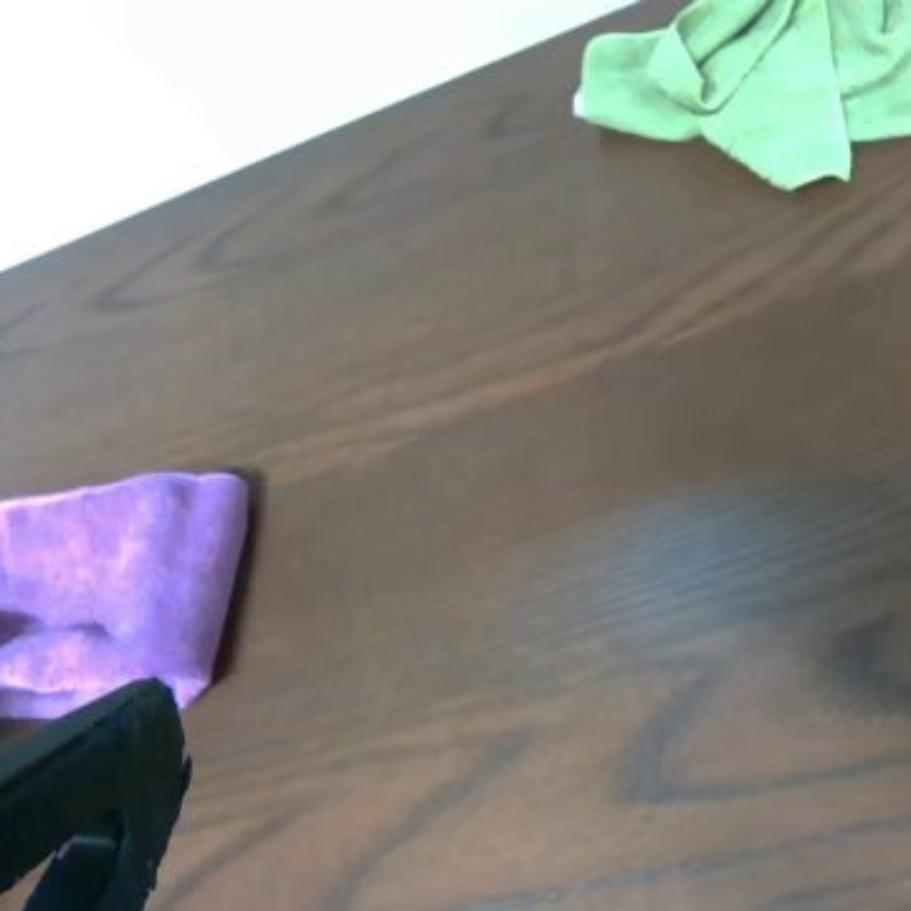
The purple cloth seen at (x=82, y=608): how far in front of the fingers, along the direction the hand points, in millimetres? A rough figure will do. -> Still 272mm.
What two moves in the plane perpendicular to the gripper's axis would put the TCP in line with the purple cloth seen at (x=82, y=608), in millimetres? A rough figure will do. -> You'd move 252mm to the left and 175mm down.
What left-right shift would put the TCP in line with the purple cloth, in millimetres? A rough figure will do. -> About 252mm to the left.
